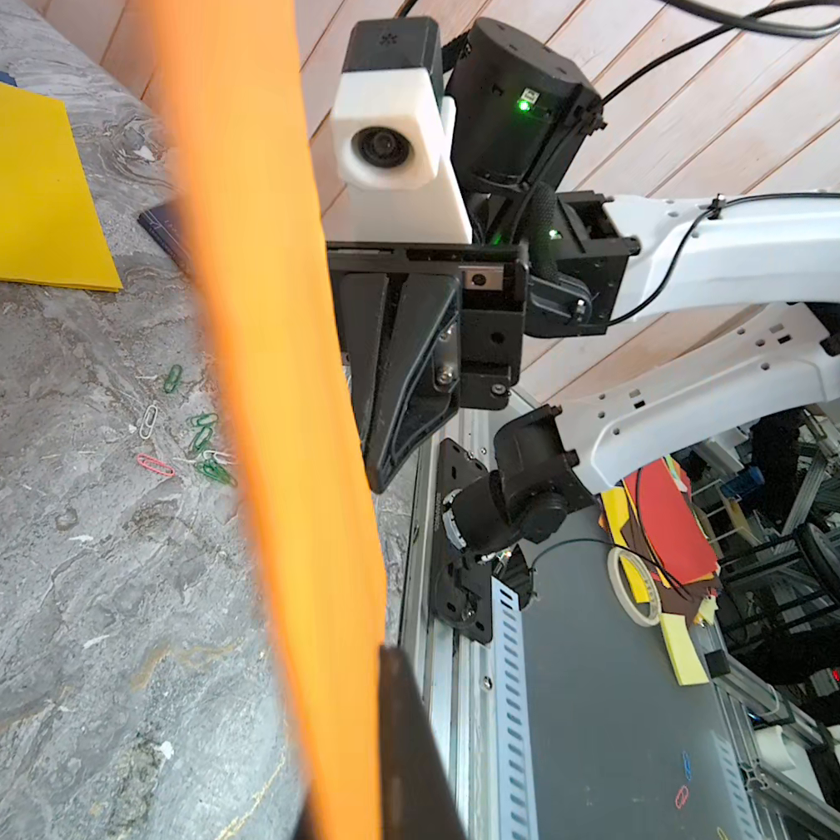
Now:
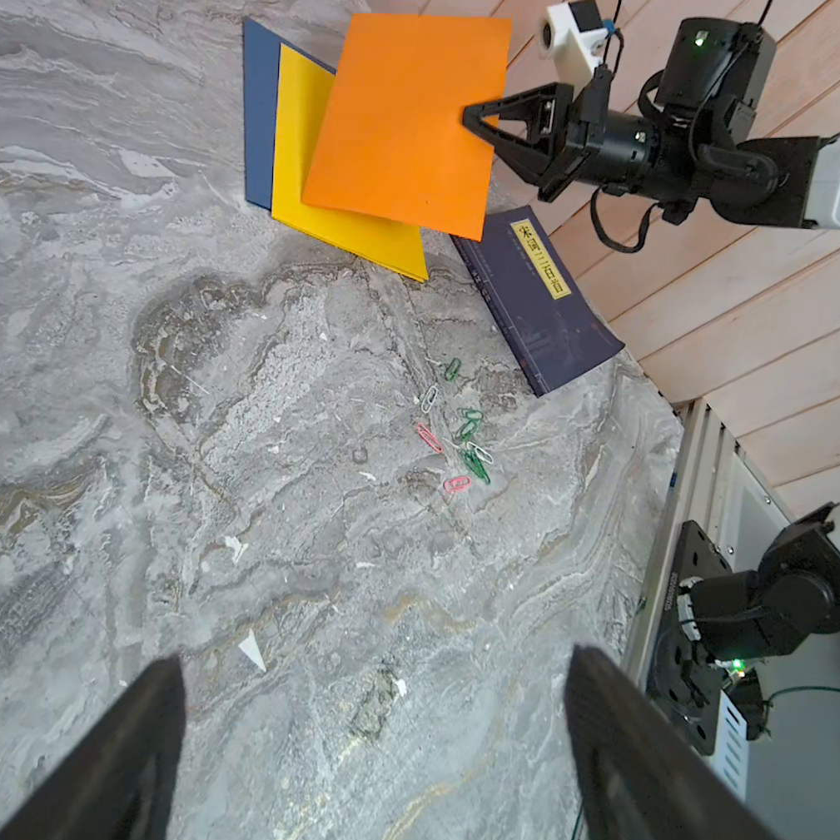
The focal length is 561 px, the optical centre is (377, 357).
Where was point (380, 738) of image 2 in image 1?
[149, 819]
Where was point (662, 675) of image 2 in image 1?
[438, 593]
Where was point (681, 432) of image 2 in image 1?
hidden
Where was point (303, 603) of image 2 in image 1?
[16, 725]
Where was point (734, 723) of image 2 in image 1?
[507, 600]
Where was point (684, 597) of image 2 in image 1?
[448, 513]
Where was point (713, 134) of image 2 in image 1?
moved
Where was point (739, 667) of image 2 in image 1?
[505, 551]
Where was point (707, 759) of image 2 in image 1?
[488, 647]
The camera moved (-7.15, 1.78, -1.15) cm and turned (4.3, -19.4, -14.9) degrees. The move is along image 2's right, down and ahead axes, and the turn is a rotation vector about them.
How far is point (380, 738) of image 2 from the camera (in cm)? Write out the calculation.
Match in image 1: (149, 819)
Lens distortion: small, but non-square pixels can throw off triangulation
Estimated depth ≈ 30.0 cm
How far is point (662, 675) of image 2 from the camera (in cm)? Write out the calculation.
Match in image 1: (438, 593)
Lens distortion: small, but non-square pixels can throw off triangulation
Estimated depth ≈ 43.5 cm
